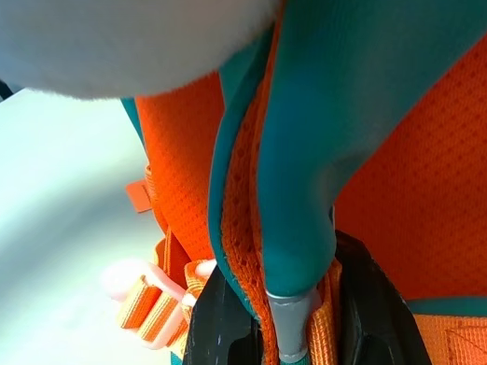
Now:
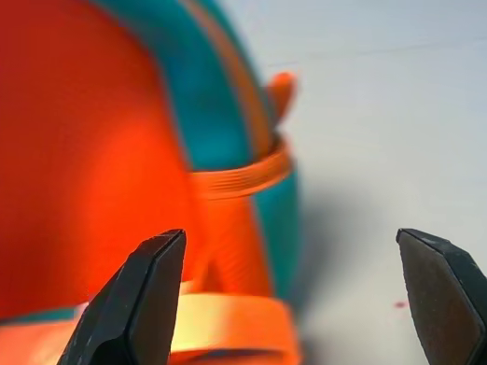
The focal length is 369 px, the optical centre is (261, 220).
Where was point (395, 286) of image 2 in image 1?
out of view
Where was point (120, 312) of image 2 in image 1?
on the gripper
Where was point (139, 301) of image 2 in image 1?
on the gripper
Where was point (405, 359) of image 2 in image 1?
out of view
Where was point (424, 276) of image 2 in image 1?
on the gripper
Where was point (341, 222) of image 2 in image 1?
out of view
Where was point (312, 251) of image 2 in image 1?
out of view
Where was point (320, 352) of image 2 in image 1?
out of view
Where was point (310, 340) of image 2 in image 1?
out of view
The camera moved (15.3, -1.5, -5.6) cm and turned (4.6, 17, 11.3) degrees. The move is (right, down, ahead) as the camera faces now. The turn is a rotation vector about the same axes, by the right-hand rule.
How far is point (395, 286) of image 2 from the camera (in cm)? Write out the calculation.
Match in image 1: out of view, so can't triangulate
Depth ≈ 24.9 cm
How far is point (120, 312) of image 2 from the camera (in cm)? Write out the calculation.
Match in image 1: it moves with the camera, so can't triangulate
Depth ≈ 8.8 cm
